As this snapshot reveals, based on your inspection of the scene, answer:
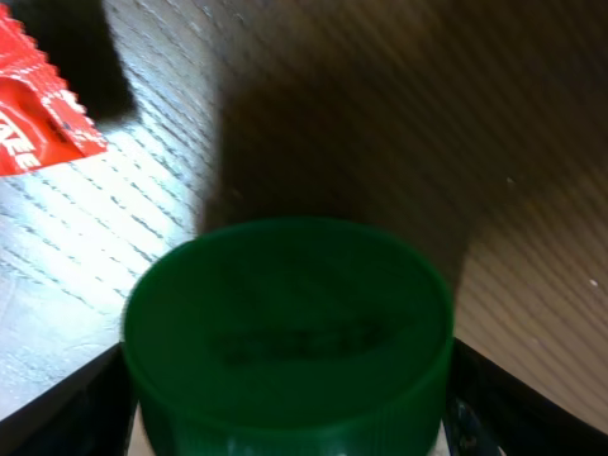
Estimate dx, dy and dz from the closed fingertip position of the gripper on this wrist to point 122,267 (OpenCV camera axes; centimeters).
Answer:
(-4.8, -2.3, 2.5)

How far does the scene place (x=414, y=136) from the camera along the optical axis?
10.7cm

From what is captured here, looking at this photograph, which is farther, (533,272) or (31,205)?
(533,272)

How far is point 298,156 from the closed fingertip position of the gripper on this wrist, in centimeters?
5.5

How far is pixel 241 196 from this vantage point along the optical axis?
111 millimetres

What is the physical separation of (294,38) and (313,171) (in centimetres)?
3.3

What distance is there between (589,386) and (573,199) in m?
0.084

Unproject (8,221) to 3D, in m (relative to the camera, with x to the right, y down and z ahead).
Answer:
(-0.083, -0.002, 0.109)

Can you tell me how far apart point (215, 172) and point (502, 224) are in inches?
3.27

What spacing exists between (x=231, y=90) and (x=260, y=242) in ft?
0.122

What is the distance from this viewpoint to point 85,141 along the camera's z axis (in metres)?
0.089

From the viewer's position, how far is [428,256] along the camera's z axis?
0.125 m

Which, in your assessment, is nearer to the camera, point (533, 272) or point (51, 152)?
point (51, 152)

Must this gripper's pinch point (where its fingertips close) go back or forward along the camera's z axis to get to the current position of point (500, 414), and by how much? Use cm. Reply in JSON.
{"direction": "back", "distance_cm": 2.5}

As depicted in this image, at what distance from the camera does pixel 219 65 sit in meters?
0.095

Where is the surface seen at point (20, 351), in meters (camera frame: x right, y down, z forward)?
(-0.096, 0.042, 0.132)

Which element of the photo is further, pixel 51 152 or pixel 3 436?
pixel 51 152

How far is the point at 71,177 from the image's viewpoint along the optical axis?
0.105 m

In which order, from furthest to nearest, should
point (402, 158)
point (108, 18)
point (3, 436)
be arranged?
point (402, 158)
point (108, 18)
point (3, 436)

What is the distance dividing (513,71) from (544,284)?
0.069 m

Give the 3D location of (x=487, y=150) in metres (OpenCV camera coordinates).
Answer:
(0.048, -0.021, 0.111)

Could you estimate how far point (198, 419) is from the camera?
0.068 meters

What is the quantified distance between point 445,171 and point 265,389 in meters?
0.074

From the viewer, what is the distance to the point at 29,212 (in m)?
0.109

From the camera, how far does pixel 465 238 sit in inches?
4.85

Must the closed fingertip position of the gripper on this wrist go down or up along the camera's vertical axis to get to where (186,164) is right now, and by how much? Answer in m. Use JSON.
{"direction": "up", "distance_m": 0.051}

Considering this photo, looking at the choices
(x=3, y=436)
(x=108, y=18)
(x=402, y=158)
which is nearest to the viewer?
(x=3, y=436)
